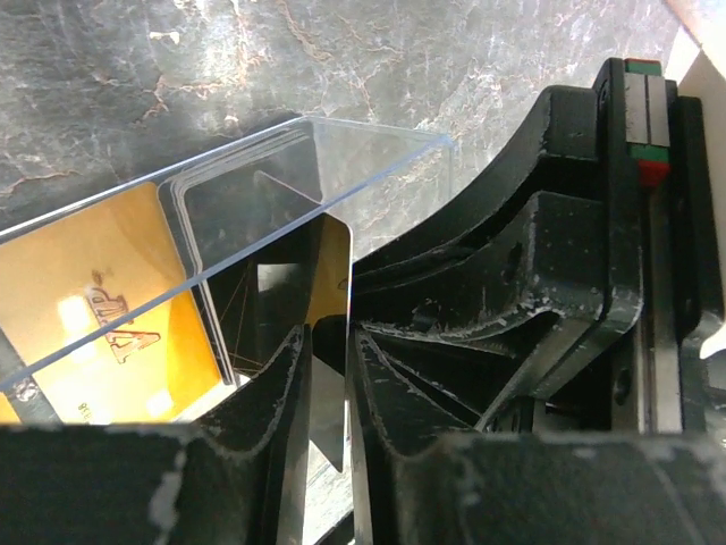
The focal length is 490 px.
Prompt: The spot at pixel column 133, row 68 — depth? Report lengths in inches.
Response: 5.3 in

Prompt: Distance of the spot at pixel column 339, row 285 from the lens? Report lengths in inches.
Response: 5.7 in

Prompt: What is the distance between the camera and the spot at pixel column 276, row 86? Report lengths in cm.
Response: 17.3 cm

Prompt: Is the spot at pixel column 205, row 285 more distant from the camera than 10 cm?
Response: yes

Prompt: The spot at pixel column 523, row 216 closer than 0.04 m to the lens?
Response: no

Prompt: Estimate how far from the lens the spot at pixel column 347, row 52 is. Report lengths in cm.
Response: 19.5 cm

